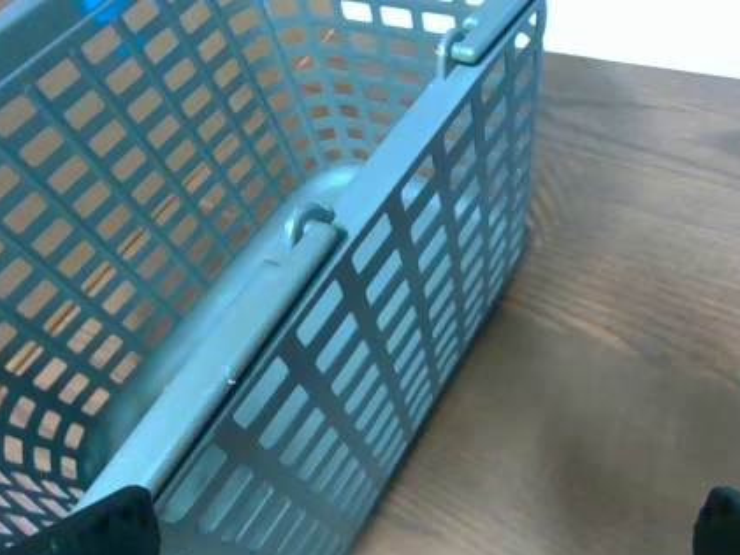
tool tip to the basket at (194, 190) = 425 millimeters
